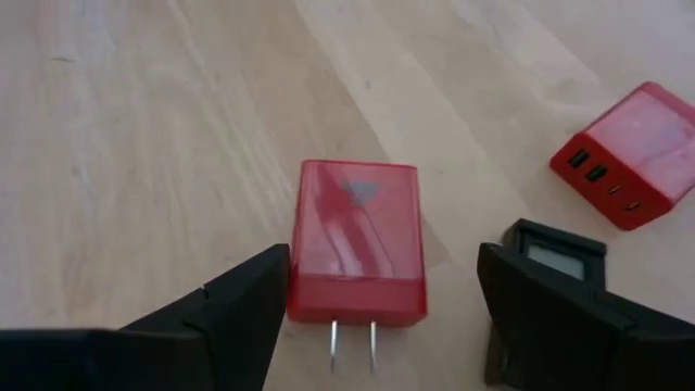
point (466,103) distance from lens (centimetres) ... 18.5
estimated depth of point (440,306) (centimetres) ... 13.5
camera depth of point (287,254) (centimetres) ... 10.2
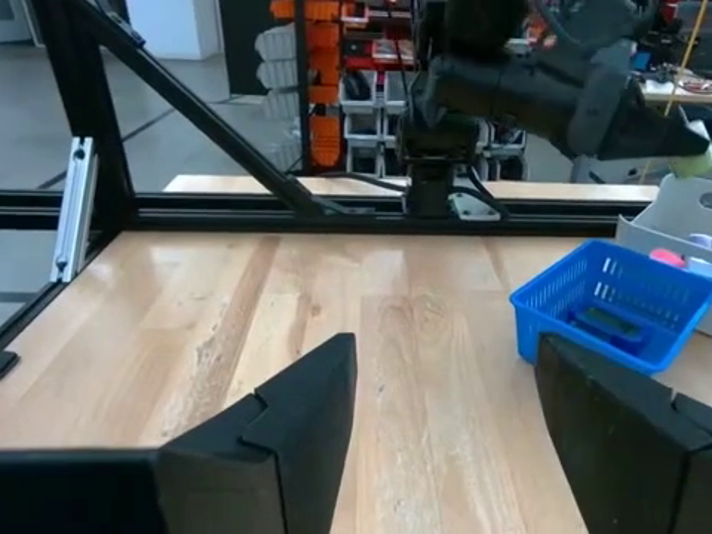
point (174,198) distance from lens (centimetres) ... 60.5
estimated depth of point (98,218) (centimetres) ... 55.2
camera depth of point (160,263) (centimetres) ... 50.6
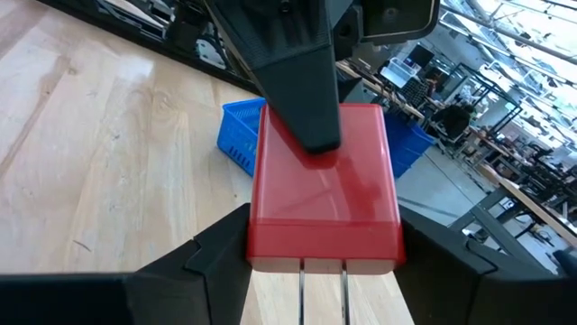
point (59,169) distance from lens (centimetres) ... 23.0
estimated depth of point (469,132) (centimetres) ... 518.9
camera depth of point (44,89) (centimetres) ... 28.3
